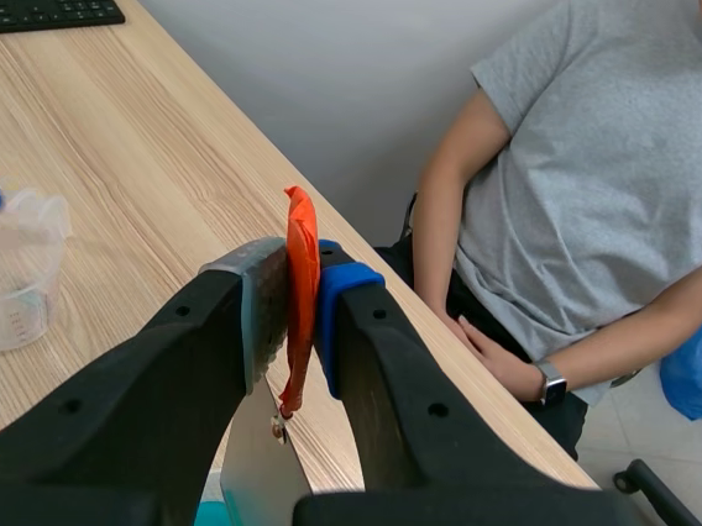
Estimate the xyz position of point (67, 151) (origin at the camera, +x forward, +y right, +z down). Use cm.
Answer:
(52.6, -31.7, -12.5)

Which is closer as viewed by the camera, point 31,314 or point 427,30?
point 31,314

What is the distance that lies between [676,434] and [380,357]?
1.891m

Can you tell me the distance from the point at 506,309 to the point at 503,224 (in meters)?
0.130

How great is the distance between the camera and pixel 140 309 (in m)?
0.448

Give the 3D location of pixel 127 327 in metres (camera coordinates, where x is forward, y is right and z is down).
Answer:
(0.434, -0.202, 0.059)

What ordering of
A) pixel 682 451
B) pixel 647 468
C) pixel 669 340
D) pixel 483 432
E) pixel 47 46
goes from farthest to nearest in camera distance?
1. pixel 682 451
2. pixel 647 468
3. pixel 669 340
4. pixel 47 46
5. pixel 483 432

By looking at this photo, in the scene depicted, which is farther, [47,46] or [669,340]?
[669,340]

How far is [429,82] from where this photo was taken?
90.9 centimetres

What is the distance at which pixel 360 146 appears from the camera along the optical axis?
3.404ft

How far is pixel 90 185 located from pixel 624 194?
27.21 inches

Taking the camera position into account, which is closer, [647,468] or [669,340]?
[669,340]

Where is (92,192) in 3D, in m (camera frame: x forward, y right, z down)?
(0.506, -0.276, -0.076)

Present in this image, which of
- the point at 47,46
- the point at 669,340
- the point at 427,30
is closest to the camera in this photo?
the point at 47,46

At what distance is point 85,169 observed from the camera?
51.9cm

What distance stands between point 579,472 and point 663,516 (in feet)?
3.524

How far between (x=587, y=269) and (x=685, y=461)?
1218mm

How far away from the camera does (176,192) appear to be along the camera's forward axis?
0.541 m

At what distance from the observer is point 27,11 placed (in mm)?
620

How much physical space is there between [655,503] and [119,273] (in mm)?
1455

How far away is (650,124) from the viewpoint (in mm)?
655

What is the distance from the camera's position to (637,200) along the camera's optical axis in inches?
26.94

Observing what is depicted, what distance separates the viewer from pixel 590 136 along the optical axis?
68.5 centimetres
